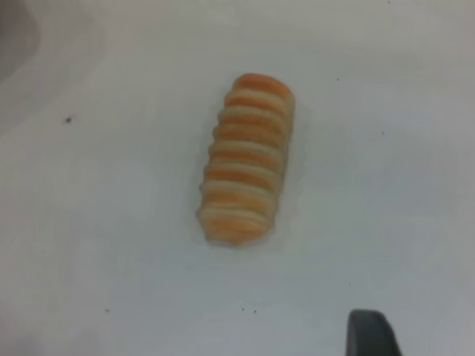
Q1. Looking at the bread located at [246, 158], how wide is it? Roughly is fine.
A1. 6 centimeters.

